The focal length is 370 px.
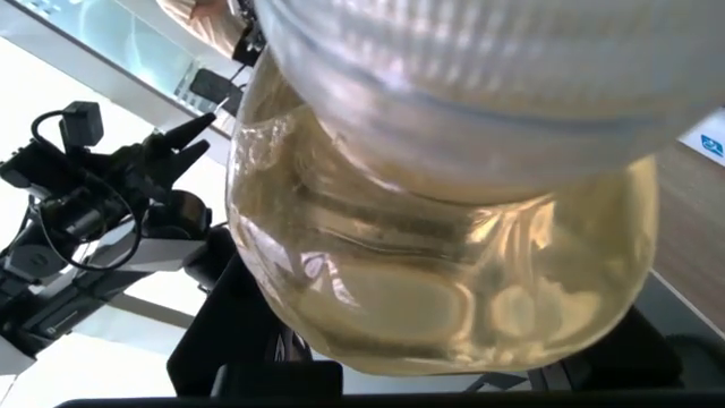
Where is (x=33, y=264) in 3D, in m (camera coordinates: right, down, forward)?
(-0.397, 0.075, 0.447)

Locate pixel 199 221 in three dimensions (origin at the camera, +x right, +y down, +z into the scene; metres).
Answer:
(-0.219, 0.025, 0.506)

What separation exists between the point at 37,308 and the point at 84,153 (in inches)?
8.95

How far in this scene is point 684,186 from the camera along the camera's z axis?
12.60 inches

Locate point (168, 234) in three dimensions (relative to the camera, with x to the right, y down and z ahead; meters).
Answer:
(-0.248, 0.040, 0.477)

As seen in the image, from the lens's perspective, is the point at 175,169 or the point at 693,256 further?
the point at 175,169

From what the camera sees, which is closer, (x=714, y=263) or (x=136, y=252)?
(x=714, y=263)

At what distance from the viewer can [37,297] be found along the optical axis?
19.35 inches

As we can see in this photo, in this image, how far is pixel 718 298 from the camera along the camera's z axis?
0.871ft

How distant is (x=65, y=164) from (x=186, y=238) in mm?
160

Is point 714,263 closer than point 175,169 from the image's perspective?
Yes

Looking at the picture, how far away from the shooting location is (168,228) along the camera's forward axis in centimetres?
47.7

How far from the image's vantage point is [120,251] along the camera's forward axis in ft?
1.524

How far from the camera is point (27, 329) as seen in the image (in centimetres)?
48.9

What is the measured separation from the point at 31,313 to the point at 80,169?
0.220 m

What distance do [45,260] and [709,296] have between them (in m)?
0.664

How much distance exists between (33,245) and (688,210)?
0.676 m

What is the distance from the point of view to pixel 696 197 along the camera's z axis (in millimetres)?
309

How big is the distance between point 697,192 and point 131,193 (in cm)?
57.8

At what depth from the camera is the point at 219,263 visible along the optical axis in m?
0.518

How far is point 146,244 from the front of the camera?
18.37 inches
